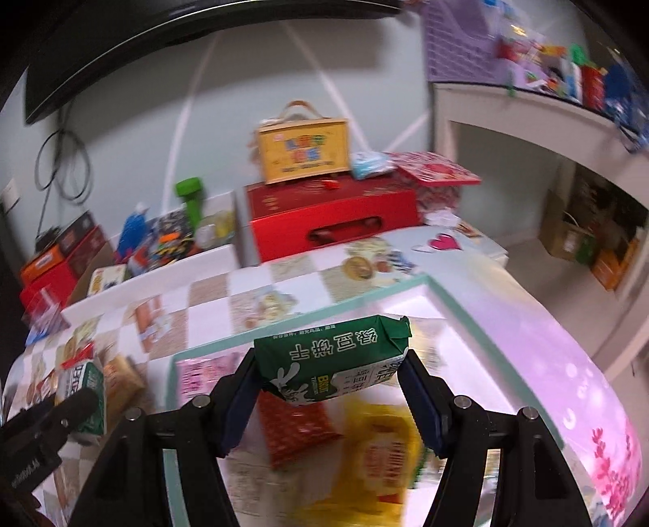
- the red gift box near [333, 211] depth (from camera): 43.3 cm.
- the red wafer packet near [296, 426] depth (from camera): 16.9 cm.
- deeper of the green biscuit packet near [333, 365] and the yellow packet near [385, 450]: The yellow packet.
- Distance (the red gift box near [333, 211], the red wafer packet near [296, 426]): 35.8 cm.
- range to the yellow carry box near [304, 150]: 48.9 cm.
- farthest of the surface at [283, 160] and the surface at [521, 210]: The surface at [521, 210].
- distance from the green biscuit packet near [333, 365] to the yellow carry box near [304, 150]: 51.3 cm.
